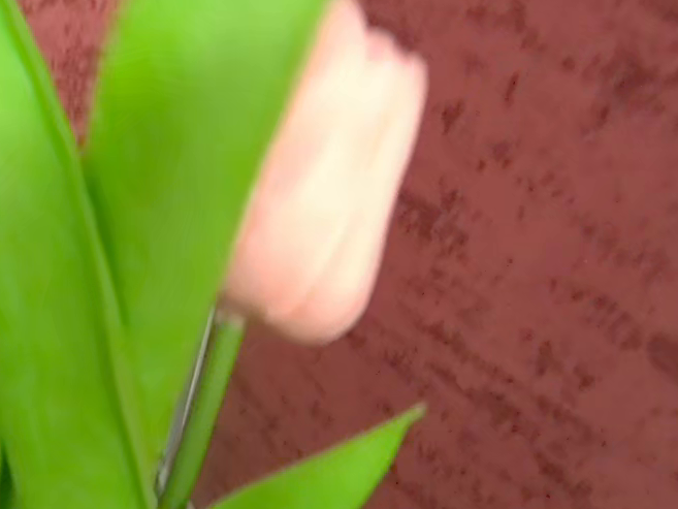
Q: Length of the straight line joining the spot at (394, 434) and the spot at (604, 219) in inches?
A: About 7.6 in
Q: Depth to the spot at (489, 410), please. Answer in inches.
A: About 12.4 in
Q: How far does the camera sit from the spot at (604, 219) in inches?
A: About 11.1 in
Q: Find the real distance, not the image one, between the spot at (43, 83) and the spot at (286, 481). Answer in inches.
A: About 2.5 in
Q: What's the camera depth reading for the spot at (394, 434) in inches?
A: About 4.2 in
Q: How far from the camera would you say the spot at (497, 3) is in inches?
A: About 12.0 in
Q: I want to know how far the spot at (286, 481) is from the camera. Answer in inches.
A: About 4.1 in
